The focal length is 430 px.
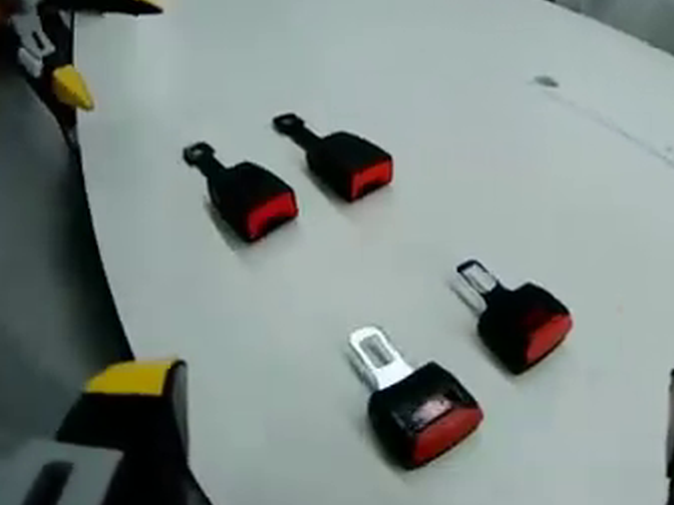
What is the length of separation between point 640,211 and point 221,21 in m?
0.737

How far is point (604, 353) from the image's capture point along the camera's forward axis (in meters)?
0.245

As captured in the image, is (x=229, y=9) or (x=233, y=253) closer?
(x=233, y=253)

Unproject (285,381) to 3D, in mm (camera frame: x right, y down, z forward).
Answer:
(-32, 78, 246)

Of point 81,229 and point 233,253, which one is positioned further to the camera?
point 81,229

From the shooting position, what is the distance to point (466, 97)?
0.486m

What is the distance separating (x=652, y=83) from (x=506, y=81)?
35.7 centimetres

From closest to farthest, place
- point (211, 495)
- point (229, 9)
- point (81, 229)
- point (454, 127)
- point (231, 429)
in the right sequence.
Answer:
point (211, 495)
point (231, 429)
point (81, 229)
point (454, 127)
point (229, 9)

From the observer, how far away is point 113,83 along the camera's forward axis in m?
0.515

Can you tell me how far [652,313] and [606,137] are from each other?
27.5 centimetres

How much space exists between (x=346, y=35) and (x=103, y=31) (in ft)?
1.693

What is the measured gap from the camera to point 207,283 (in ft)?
0.963

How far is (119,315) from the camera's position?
0.892 ft

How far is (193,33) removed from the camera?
2.103 feet

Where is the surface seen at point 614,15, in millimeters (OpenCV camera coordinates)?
(820, -699, 923)

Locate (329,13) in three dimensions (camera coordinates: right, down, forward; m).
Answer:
(-0.027, -0.450, 0.715)

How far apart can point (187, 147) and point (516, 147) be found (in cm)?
34.5

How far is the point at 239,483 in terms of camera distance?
20.3 cm

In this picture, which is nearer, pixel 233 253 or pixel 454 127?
pixel 233 253

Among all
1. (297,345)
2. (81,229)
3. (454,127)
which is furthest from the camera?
(454,127)

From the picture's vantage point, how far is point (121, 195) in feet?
1.166

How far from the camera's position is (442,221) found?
0.336 meters

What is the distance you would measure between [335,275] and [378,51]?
424mm
